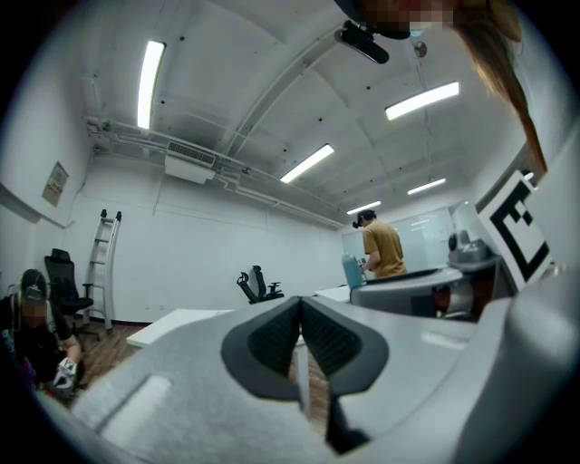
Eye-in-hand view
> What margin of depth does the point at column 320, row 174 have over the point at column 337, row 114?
5.0 feet.
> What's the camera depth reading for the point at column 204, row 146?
The depth is 6.2 feet.
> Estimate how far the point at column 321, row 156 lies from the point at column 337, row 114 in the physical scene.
Estimated: 2.8 feet.
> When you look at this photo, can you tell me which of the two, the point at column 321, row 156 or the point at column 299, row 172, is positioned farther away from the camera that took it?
It would be the point at column 299, row 172.
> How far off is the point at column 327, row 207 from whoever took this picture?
Approximately 15.1 feet.
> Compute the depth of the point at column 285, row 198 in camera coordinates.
Estimated at 11.2 feet.
